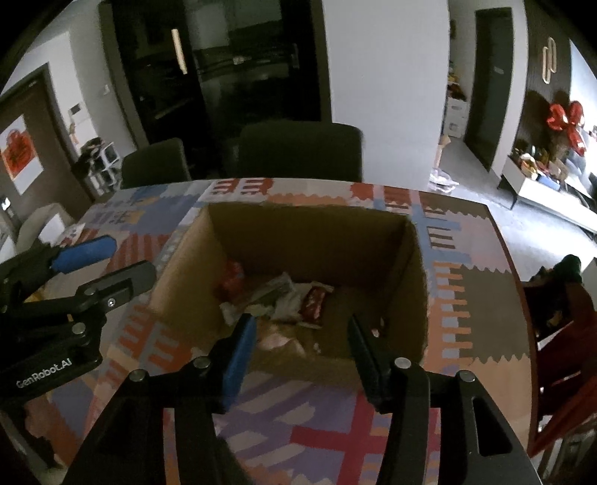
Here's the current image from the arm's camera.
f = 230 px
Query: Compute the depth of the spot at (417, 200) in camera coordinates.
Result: The camera is 46.0 cm from the spot at (417, 200).
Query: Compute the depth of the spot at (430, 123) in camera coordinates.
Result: The camera is 94.0 cm from the spot at (430, 123).
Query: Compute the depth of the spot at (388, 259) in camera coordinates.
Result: The camera is 25.7 cm from the spot at (388, 259).
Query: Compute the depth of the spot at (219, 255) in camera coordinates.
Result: The camera is 29.6 cm from the spot at (219, 255).
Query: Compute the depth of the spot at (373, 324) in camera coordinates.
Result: The camera is 28.7 cm from the spot at (373, 324).
